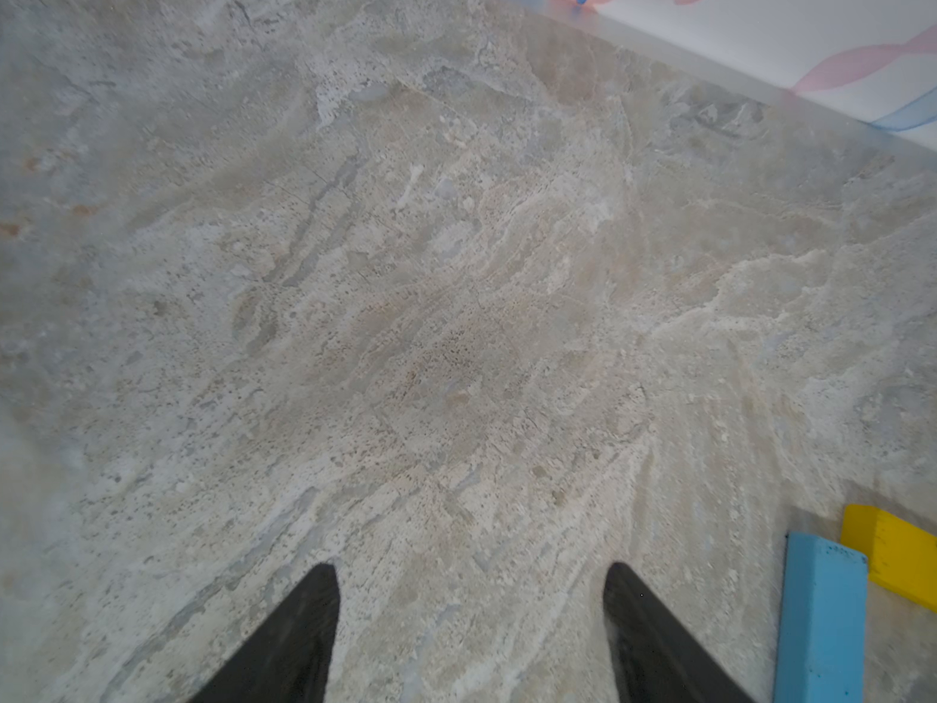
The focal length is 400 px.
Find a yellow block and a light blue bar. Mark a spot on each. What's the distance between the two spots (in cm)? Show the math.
Yellow block: at (919, 567), depth ≈ 18.9 cm
Light blue bar: at (824, 579), depth ≈ 17.9 cm
Difference across the image ≈ 5.4 cm
Depth difference = 18.9 − 17.9 = 1.0 cm
Distance = √(difference across the image² + depth difference²) = √(5.4² + 1.0²) = 5.5 cm
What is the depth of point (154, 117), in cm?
18.0
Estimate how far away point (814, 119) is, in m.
0.26
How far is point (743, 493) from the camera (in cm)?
19.7
